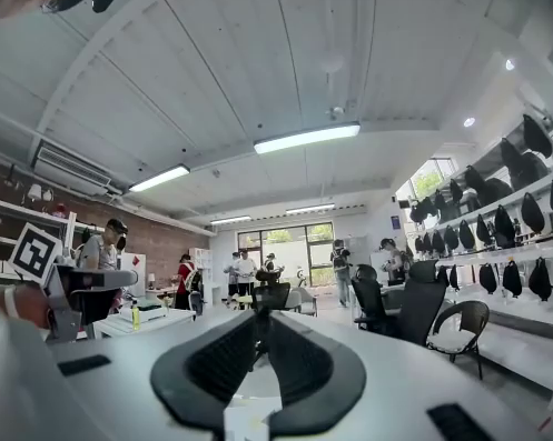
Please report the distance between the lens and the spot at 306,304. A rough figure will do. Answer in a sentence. Its depth is about 2.6 m.
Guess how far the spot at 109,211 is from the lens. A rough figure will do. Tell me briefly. Maybe 2.6 m.
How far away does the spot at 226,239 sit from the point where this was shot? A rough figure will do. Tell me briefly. About 5.0 m from the camera.
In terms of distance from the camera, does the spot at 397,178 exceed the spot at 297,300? Yep.
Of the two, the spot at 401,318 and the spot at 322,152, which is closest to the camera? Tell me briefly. The spot at 401,318, I think.
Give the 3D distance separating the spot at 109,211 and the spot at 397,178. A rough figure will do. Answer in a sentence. It comes to 6.3 m.
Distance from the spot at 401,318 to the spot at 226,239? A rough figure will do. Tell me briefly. Best guess: 4.6 m.
